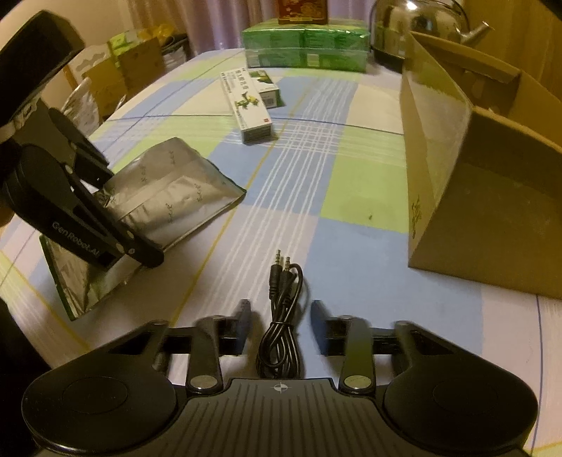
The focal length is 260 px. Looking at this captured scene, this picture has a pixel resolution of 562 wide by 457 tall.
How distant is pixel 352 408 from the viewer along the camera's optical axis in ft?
0.160

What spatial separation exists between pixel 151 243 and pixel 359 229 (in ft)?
0.531

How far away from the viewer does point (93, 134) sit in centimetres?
39.9

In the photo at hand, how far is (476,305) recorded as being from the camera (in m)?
0.153

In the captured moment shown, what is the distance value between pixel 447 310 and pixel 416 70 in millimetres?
226

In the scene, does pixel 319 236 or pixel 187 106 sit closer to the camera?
pixel 319 236

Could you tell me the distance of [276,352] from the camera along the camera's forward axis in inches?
5.37

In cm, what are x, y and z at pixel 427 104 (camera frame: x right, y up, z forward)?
(11.5, 10.8, 16.0)

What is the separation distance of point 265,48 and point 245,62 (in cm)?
10.0

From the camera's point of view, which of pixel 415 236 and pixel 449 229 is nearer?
pixel 449 229

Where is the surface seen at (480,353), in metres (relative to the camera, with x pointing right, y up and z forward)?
(0.140, -0.077, 0.132)

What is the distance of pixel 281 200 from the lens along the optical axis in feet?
0.757

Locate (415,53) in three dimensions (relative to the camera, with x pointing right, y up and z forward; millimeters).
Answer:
(142, 199, 195)

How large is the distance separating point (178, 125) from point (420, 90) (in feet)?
1.067

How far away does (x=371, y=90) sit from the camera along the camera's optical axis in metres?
0.373

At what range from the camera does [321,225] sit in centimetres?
21.1

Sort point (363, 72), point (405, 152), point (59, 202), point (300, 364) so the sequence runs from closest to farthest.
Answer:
1. point (59, 202)
2. point (300, 364)
3. point (405, 152)
4. point (363, 72)

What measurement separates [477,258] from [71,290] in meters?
0.289

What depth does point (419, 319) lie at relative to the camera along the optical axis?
0.510ft

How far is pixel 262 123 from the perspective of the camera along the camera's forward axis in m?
0.277

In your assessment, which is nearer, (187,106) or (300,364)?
(300,364)

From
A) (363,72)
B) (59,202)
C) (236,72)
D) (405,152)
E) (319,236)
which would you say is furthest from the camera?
(363,72)

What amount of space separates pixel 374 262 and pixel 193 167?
0.161 meters
